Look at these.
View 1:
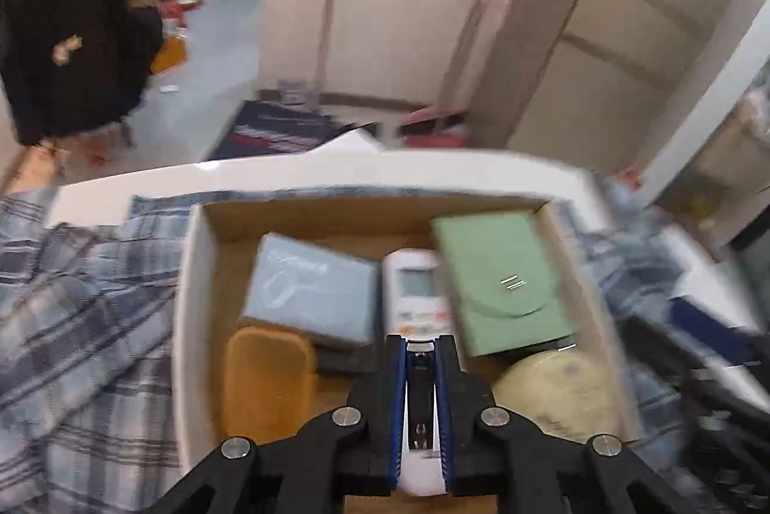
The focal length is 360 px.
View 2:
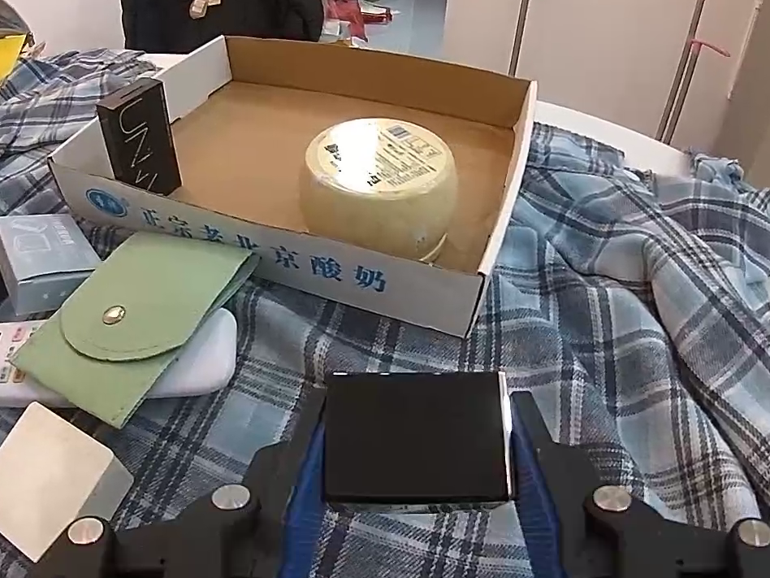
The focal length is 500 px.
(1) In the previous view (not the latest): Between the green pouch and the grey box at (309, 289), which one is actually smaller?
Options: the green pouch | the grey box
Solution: the grey box
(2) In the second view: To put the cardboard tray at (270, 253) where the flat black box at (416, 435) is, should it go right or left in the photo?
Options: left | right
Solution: right
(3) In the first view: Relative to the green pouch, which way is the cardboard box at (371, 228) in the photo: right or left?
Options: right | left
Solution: left
